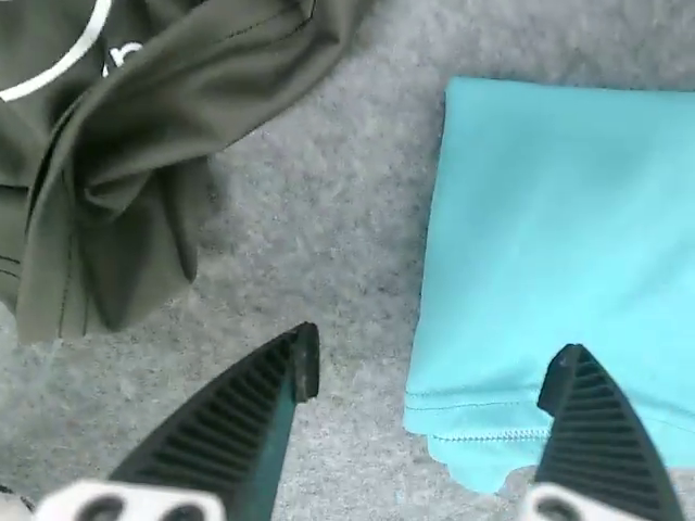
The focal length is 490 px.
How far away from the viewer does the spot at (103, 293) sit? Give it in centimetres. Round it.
20 cm.
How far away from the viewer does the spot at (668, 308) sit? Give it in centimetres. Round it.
21 cm.
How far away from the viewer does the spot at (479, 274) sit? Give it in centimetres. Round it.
20 cm.
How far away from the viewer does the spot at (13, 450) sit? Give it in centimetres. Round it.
24 cm.
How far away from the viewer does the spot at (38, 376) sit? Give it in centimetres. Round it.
22 cm.
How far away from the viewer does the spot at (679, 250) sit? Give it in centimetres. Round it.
20 cm.
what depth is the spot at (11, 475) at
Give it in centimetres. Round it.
24 cm.
